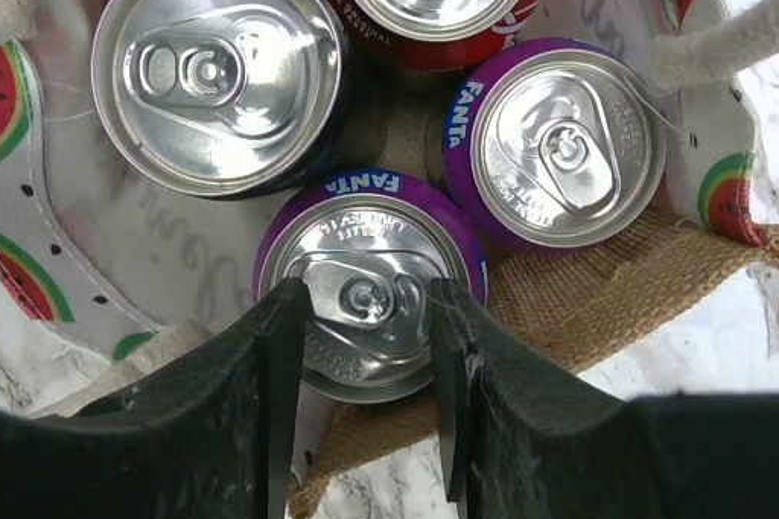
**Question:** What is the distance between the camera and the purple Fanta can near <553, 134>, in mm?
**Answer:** 160 mm

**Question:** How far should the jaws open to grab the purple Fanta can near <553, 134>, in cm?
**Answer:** 5.8 cm

